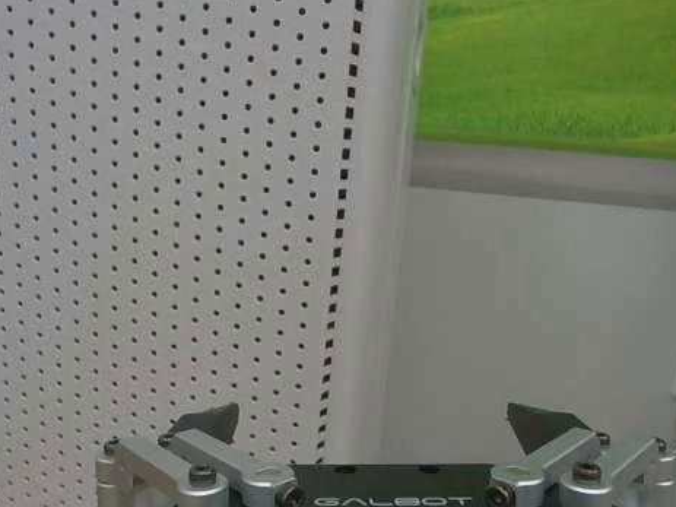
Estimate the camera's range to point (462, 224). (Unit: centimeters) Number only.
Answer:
103
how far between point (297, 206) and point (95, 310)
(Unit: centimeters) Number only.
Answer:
18
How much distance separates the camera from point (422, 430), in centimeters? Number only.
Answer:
111
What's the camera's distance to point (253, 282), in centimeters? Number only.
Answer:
41
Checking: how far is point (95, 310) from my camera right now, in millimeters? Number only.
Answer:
441
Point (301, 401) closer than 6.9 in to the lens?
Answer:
No
